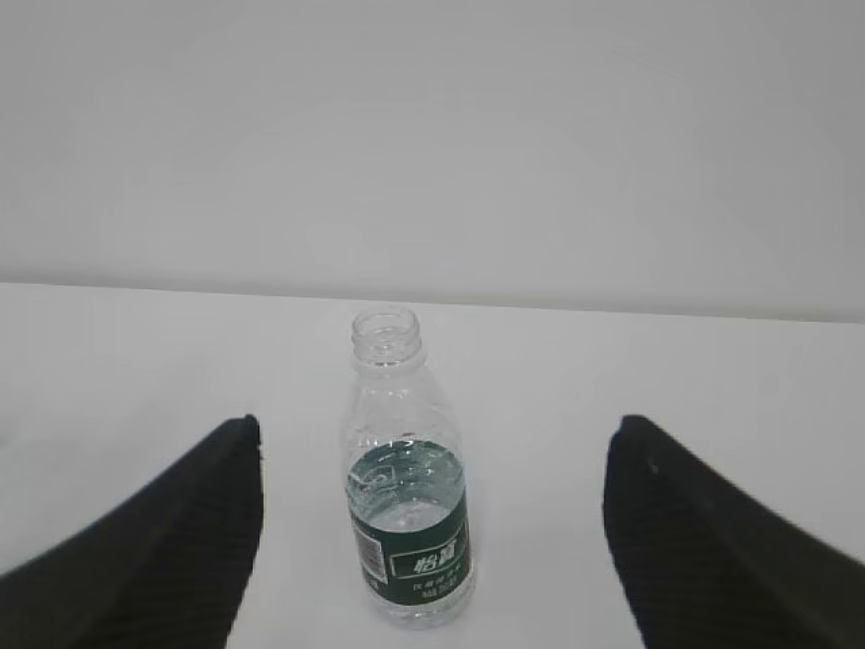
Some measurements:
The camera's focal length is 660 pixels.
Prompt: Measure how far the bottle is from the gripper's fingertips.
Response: Around 0.185 metres.

